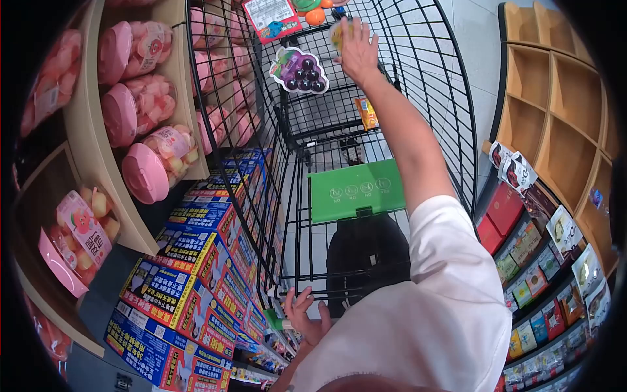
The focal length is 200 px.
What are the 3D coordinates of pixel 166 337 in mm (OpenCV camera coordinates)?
(-290, 258, 237)

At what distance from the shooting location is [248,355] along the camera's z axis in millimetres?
1031

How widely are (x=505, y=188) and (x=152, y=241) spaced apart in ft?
5.445

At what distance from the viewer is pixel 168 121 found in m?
0.387

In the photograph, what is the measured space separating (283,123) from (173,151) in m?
0.384

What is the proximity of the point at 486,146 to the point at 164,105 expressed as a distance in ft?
5.138

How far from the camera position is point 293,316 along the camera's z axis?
376 millimetres

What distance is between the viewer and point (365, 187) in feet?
1.639

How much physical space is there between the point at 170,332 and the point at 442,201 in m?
0.505

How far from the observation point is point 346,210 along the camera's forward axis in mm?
484

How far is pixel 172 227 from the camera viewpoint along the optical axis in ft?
1.597

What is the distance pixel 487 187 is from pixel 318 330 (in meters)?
1.454

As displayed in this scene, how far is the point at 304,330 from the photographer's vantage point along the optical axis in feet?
1.174

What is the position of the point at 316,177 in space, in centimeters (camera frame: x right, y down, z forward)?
(-0.1, -7.1, 56.2)

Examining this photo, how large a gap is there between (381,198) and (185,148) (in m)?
0.488

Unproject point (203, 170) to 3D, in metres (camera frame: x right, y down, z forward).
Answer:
(-0.323, -0.091, 0.503)

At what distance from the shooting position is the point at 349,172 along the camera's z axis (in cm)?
53.8

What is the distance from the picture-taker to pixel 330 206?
0.501 meters
